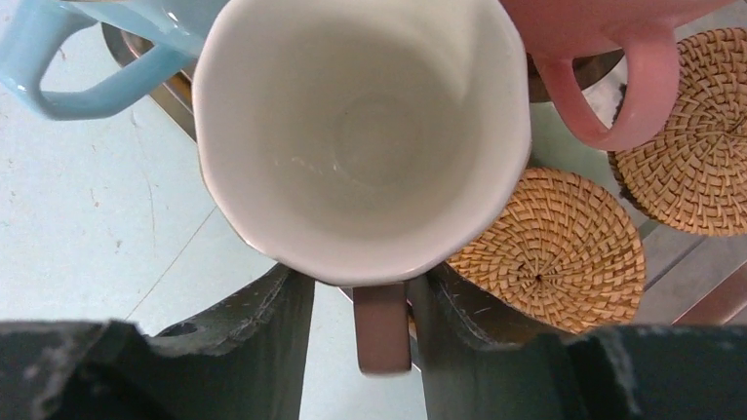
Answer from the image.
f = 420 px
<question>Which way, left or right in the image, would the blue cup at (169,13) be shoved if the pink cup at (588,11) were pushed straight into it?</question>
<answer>left</answer>
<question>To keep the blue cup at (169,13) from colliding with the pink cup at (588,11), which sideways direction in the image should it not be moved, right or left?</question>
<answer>right</answer>
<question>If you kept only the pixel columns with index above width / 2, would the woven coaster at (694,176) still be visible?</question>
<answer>yes</answer>
